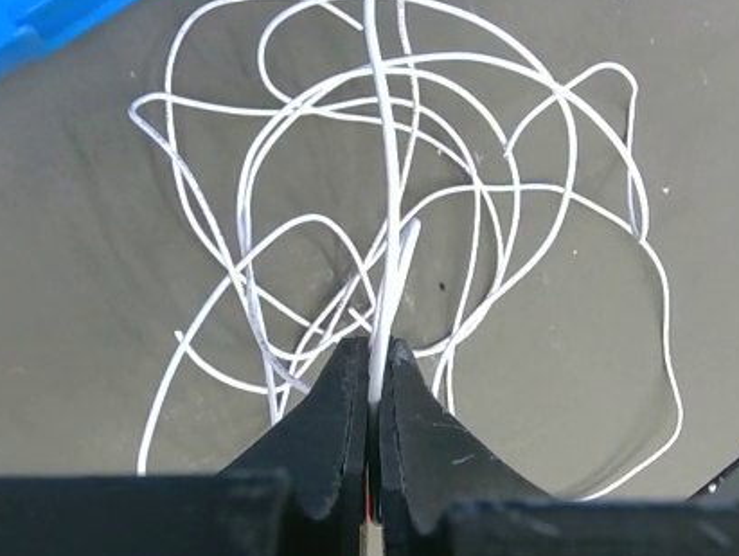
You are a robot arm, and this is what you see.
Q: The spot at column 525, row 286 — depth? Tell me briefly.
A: 27.9 cm, roughly.
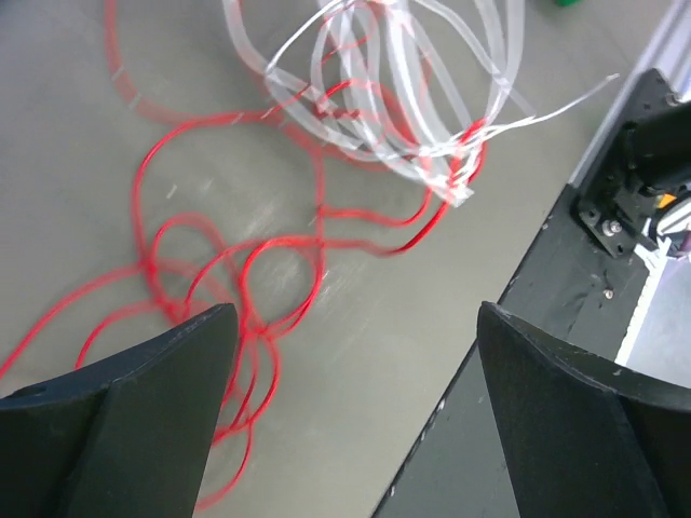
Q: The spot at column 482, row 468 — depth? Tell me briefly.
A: 26.2 cm, roughly.
